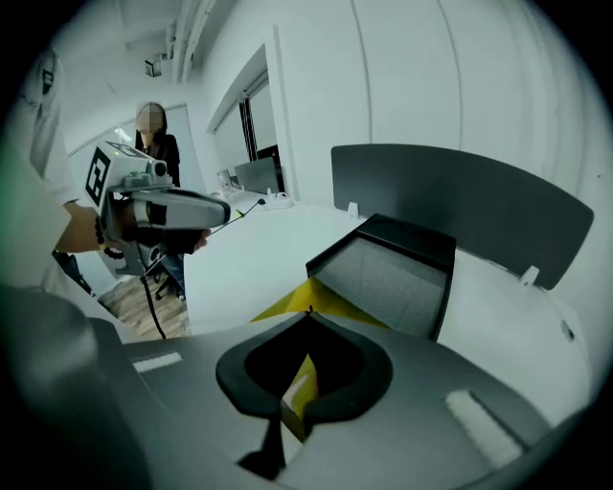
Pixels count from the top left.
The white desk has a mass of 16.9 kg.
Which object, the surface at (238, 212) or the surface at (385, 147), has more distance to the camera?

It would be the surface at (238, 212).

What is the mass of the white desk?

16.9 kg

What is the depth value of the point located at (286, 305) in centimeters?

22.7 cm or so.

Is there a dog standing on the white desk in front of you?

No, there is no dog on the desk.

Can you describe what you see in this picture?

A wide-angle view over a white desk shows a dark-framed tray, something yellow by the gripper, a curved grey panel, a person holding another gripper device on the left and someone standing in the background.

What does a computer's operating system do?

It manages the computer's hardware and lets other programs run.

